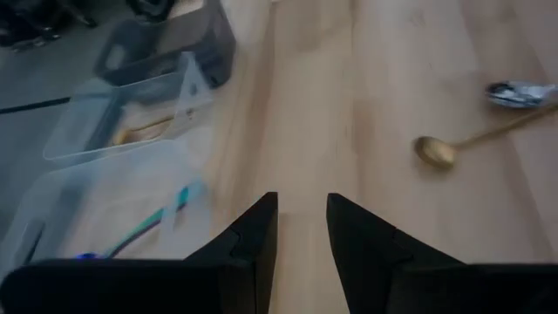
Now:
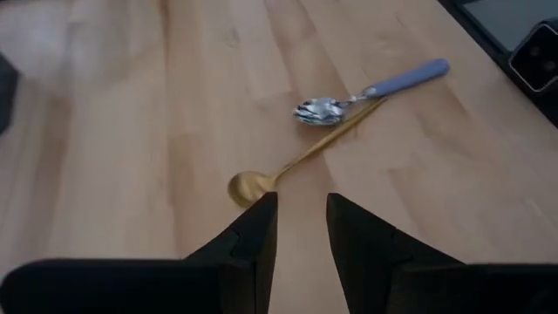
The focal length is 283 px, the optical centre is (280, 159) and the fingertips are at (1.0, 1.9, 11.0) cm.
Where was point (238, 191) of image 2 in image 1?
[423, 150]
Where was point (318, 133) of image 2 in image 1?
[507, 113]
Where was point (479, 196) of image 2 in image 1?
out of view
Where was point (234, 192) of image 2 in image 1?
[420, 150]
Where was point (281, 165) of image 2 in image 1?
[464, 136]
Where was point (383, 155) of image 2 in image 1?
out of view
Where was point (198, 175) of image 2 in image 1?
[380, 133]
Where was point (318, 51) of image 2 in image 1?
[516, 37]
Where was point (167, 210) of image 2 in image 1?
[352, 156]
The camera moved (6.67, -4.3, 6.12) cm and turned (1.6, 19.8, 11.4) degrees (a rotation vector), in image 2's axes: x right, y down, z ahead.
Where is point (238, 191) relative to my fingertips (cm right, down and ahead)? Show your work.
Match in image 1: (423, 150)
Lens distortion: small
Without the rotation = (423, 150) rotated by (-1.6, -19.8, -11.4) degrees = (312, 142)
Parallax in x = 312 - 238 = 74 px
Pixels from centre = 312 - 280 = 32 px
Depth = (focal length * move right - pixels from centre * move ahead) / parallax = (283 * 6.67 - 32 * 6.12) / 74 = (1887.61 - 195.84) / 74 = 1691.77 / 74 = 22.9 cm
Right of the camera = (x - centre x) * depth / focal length = (238 - 280) * 22.9 / 283 = -3.4 cm
Down from the camera = (y - centre y) * depth / focal length = (191 - 159) * 22.9 / 283 = 2.6 cm
Offset = (right, down, depth) - fingertips = (-3.4, 2.6, 22.9) - (1.0, 1.9, 11.0) = (-4.4, 0.7, 11.9) cm
Would closing now pinch that exact spot? no
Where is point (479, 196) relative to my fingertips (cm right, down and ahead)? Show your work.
Match in image 1: out of view, so can't triangulate
Depth ~ 22.0 cm
Right of the camera = (x - centre x) * depth / focal length = (479 - 280) * 22.0 / 283 = 15.5 cm
Down from the camera = (y - centre y) * depth / focal length = (196 - 159) * 22.0 / 283 = 2.9 cm
Offset = (right, down, depth) - fingertips = (15.5, 2.9, 22.0) - (1.0, 1.9, 11.0) = (14.5, 1.0, 11.0) cm
Would closing now pinch that exact spot? no
